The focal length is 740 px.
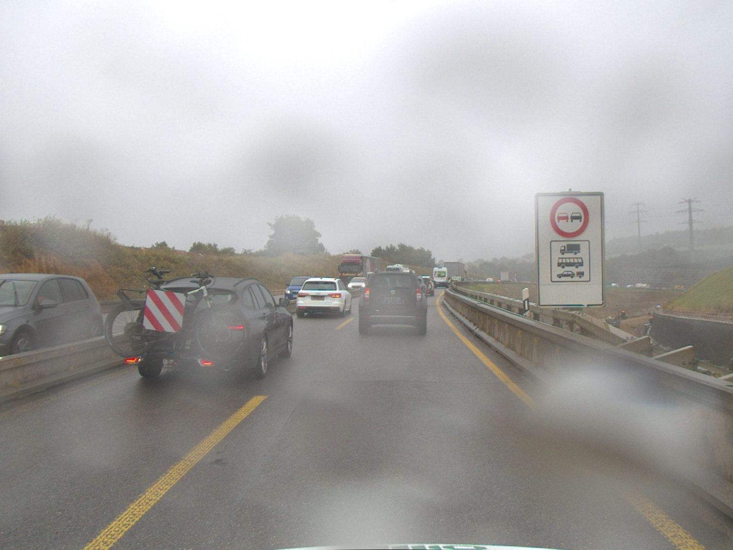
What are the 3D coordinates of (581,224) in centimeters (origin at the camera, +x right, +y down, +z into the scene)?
(392, -87, 1337)

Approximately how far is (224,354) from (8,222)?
36.0m

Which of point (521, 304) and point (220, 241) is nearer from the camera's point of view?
point (220, 241)

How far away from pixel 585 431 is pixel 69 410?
5825 millimetres

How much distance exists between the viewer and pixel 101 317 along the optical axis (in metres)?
8.95

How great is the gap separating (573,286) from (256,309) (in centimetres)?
643

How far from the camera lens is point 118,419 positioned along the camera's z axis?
8.89 metres

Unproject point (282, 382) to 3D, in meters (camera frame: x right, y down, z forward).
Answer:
(-1.04, 1.27, 9.23)

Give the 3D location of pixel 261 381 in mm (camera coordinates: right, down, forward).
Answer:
(-1331, 1287, 9436)

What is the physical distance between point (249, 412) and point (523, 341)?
611 centimetres

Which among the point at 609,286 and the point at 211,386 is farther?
the point at 609,286

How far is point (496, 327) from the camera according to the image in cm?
1354

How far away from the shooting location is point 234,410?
921 centimetres

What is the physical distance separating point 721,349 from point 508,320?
12.1 ft

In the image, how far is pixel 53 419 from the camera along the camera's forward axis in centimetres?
870

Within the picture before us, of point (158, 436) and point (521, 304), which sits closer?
point (158, 436)

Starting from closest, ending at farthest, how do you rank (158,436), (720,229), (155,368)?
(158,436)
(155,368)
(720,229)

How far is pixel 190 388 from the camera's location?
9.06 metres

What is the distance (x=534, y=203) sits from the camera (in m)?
13.4

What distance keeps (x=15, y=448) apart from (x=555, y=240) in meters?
9.21

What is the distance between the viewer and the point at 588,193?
13349 mm

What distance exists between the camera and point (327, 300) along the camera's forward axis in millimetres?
26426

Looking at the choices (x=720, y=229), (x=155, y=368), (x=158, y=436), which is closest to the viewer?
(x=158, y=436)
